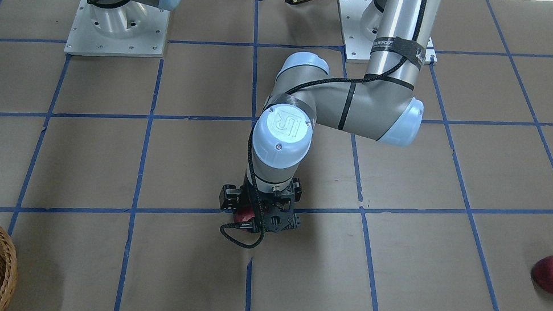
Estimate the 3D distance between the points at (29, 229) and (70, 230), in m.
0.081
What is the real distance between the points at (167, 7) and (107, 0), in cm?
17.2
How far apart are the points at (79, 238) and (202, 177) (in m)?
0.273
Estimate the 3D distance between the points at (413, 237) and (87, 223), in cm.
68.0
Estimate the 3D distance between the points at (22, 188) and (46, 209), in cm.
8.2
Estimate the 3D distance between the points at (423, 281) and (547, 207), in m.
0.354
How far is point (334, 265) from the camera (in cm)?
80.3
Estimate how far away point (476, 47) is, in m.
1.129
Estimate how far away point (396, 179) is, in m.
0.907
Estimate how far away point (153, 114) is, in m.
0.964
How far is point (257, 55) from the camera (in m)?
1.074
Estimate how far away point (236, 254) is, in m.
0.804
